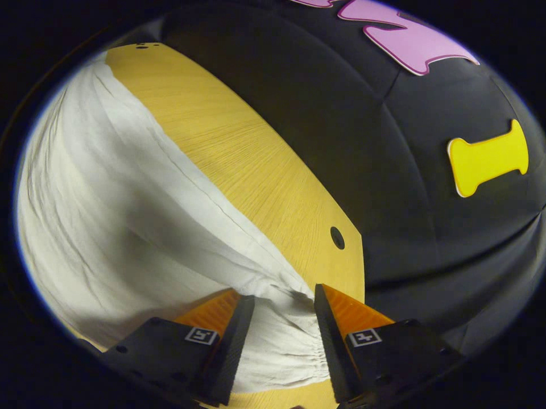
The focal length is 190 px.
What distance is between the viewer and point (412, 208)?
357 mm

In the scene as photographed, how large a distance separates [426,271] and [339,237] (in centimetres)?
39.0

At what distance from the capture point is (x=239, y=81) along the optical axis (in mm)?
331

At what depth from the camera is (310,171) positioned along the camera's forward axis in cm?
42.2

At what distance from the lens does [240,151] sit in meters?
0.25

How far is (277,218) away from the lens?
0.24 meters

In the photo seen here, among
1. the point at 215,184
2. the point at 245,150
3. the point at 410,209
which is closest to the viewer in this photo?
the point at 215,184

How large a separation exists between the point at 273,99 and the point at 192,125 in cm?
22.1

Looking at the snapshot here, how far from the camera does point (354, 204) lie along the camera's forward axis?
43.7cm

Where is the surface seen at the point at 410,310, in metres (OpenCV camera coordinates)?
(0.408, 0.360, 0.337)

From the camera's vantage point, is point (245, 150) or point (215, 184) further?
point (245, 150)

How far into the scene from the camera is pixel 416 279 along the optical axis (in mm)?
400

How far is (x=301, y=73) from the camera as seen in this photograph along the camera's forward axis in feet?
0.87

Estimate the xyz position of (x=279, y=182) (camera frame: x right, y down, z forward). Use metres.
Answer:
(0.010, -0.039, 0.286)

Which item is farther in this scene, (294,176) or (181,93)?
(294,176)

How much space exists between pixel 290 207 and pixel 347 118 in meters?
0.23

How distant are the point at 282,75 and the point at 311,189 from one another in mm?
288
